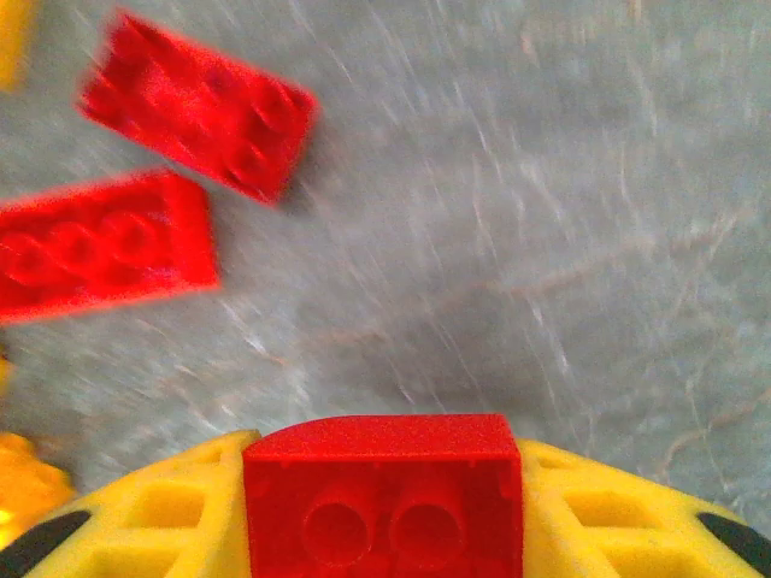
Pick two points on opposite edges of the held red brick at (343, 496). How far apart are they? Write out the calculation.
Real size ≈ 4.3 cm
Edges: (246, 496), (522, 496)
Apparent size = 522 - 246 = 276 px
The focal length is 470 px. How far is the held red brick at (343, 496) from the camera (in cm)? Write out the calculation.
Depth = focal length × real size / apparent size = 470 × 4.3 / 276 = 7.3 cm
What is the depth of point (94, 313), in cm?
15.0
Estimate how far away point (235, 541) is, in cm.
6.5
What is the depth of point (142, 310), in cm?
14.8
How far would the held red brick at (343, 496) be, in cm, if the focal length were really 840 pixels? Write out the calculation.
Depth = focal length × real size / apparent size = 840 × 4.3 / 276 = 13.1 cm
